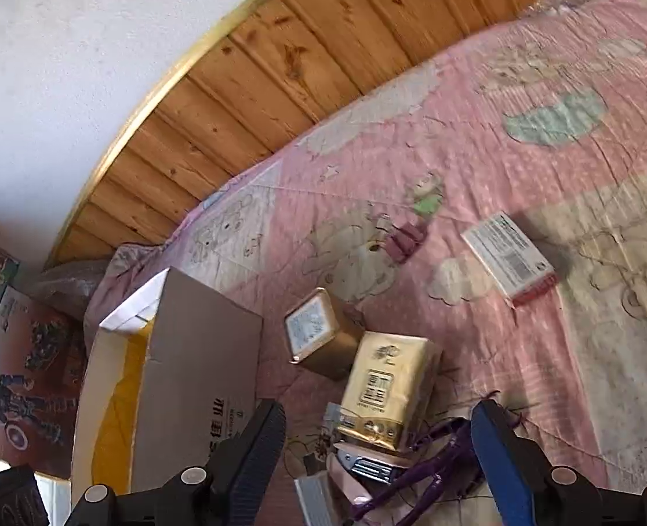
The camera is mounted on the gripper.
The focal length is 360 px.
(1) Check which of the surface at 225,161 and the surface at 386,340 is farther from the camera.
Solution: The surface at 225,161.
(2) For this image, determine the depth of the surface at 401,164.
Solution: 35.9 cm.
(3) Next: the surface at 555,187 or the surface at 290,148, which is closer to the camera?
Solution: The surface at 555,187.
(4) Quick one: depth of the surface at 110,346?
Solution: 41.8 cm.
(5) What's the camera depth reading for the surface at 538,335?
Solution: 18.9 cm.
(6) How long would a straight line from the surface at 225,161 to the surface at 555,187 be?
Solution: 52.7 cm.
